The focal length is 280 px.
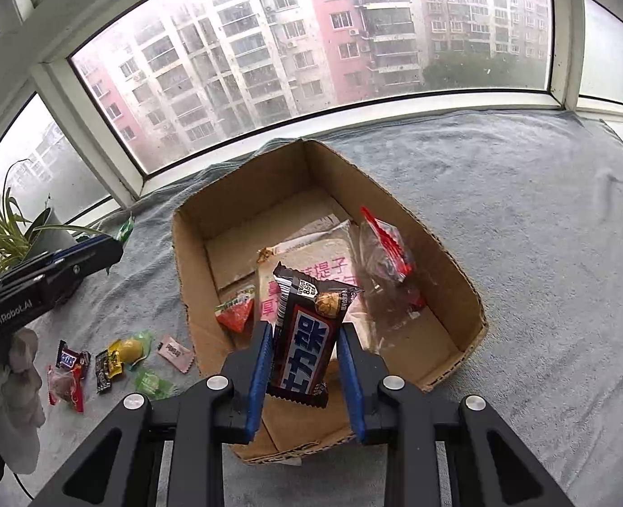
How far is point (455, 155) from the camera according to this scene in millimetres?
300

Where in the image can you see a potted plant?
(38, 236)

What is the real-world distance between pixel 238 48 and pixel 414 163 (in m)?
0.279

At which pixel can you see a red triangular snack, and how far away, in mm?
(237, 311), 210 mm

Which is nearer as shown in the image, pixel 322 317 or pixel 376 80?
pixel 322 317

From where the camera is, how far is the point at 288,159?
0.285 meters

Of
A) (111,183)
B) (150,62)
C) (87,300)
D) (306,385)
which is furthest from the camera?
(111,183)

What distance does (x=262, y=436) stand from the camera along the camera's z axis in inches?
6.12

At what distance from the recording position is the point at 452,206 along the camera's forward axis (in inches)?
10.02

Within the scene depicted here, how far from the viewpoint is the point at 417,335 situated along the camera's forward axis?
0.615 feet

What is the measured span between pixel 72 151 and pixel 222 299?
0.425m

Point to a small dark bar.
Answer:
(70, 358)

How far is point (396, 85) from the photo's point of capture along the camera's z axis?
0.361m

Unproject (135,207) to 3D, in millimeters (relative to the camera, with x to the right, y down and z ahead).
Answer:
(-293, -78, 392)

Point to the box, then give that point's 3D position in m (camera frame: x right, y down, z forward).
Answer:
(192, 263), at (-0.108, 0.009, 0.236)

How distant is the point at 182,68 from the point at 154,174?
196 millimetres

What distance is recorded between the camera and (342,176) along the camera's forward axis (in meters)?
0.251

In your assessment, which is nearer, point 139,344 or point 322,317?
point 322,317

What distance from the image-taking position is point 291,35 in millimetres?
291

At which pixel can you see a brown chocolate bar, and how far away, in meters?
[307, 340], 0.110 meters

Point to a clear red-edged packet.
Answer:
[383, 254]

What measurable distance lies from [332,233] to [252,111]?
28.0cm

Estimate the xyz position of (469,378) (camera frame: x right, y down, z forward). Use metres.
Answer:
(0.113, 0.087, 0.160)
